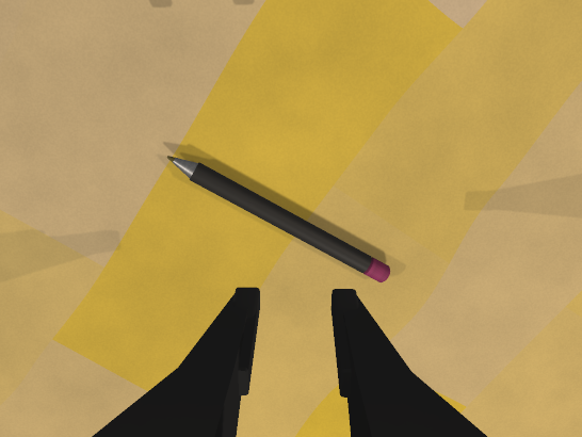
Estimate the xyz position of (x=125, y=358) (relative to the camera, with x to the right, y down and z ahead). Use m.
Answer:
(-0.070, 0.059, 0.227)

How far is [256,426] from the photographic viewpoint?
0.792ft

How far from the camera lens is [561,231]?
210 mm

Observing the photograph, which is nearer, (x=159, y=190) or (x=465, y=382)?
(x=159, y=190)

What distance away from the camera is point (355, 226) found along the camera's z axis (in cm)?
20.7

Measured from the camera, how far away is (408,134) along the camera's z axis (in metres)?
0.194

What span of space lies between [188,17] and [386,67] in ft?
0.227

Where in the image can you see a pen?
(283,219)

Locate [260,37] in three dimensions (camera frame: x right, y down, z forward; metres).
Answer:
(-0.010, -0.061, 0.181)

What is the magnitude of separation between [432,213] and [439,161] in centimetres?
2.1

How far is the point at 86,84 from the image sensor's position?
18.5 centimetres

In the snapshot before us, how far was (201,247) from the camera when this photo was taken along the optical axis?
209 mm

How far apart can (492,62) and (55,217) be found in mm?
169

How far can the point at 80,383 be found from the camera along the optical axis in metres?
0.231

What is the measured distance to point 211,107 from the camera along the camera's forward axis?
7.44 inches

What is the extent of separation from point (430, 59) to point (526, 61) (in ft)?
0.110
